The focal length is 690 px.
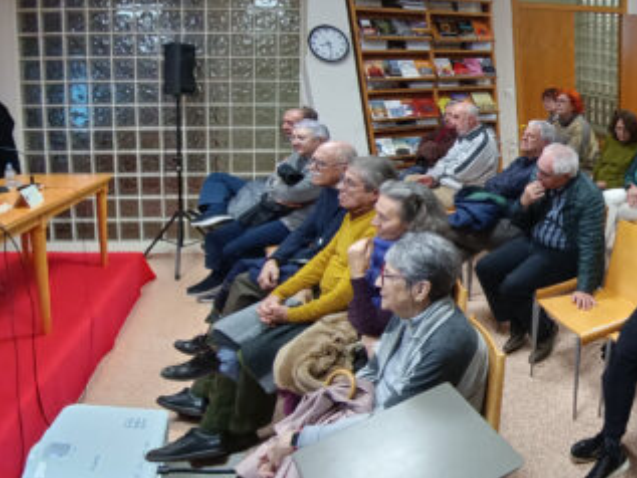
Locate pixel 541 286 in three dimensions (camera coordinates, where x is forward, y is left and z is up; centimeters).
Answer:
(323, -108, -23)

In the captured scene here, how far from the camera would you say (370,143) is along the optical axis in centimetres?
583

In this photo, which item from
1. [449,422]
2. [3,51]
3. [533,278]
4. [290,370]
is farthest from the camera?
[3,51]

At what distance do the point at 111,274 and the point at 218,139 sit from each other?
1705mm

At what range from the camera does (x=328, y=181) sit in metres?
3.39

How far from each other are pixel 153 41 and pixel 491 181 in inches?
117

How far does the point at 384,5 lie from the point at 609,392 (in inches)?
168

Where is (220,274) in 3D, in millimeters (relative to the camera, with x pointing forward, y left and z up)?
(4496, 565, -215)

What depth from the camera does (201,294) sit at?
4547 mm

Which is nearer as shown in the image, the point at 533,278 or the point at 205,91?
the point at 533,278

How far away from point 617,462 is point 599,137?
6238mm

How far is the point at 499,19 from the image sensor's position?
6.21 m

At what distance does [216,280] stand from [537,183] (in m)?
2.20

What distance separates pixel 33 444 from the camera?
9.48ft

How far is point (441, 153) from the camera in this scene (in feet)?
16.6

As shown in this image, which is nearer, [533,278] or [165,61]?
[533,278]

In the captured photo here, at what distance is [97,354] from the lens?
3.73 m

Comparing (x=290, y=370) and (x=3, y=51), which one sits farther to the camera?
(x=3, y=51)

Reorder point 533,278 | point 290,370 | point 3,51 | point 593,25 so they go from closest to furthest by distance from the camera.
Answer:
point 290,370
point 533,278
point 3,51
point 593,25

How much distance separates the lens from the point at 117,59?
18.6 feet

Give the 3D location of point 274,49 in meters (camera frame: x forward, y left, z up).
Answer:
(5.69, 0.31, 1.50)

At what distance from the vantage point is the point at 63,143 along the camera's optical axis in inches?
231

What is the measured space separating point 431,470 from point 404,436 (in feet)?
0.43
